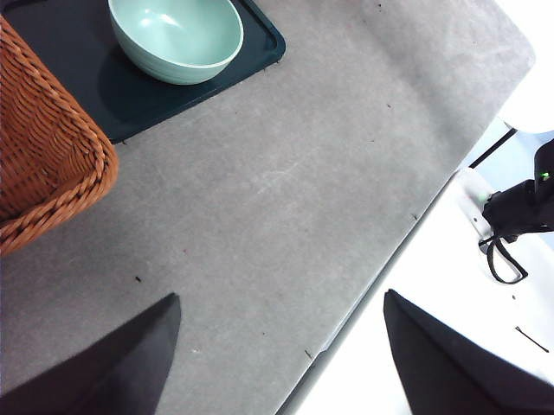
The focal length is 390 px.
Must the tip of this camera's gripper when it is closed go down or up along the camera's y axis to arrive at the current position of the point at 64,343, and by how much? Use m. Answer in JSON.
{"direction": "down", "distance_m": 0.064}

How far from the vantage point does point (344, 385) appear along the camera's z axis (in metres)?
0.353

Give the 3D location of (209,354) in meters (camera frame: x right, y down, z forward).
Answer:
(-0.059, 0.117, 0.313)

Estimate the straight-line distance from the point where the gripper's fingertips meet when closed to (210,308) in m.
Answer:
0.219

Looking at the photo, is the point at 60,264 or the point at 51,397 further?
the point at 60,264

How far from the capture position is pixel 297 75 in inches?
18.87

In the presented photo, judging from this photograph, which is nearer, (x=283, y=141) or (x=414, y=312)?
(x=414, y=312)

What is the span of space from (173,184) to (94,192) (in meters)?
0.098

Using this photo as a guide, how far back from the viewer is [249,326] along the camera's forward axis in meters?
0.335

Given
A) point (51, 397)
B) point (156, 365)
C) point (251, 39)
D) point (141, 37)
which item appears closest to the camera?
point (51, 397)

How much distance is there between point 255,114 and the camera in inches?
16.83

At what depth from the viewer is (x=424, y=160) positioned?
525 millimetres

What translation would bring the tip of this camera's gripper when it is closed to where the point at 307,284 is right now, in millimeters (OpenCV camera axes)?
(22, 43, 252)

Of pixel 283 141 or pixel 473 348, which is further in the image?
pixel 283 141

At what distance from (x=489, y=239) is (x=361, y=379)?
27.3cm

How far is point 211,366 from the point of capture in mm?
310

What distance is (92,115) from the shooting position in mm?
341

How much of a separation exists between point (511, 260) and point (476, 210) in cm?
7.7

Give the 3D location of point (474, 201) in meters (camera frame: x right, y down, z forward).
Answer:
(0.260, -0.008, 0.536)

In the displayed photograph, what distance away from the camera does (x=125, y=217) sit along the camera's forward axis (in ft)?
1.063

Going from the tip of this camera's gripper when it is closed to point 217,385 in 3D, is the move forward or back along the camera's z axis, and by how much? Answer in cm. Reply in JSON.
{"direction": "forward", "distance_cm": 18.4}

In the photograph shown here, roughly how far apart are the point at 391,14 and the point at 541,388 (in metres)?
0.664

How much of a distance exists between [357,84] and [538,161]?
237 millimetres

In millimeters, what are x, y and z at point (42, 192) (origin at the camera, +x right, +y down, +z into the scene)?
(-180, -12, 295)

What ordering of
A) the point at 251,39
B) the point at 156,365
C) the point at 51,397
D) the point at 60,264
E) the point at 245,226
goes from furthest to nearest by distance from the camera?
the point at 251,39, the point at 245,226, the point at 60,264, the point at 156,365, the point at 51,397

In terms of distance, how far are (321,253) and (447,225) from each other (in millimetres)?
196

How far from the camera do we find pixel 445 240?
0.482 meters
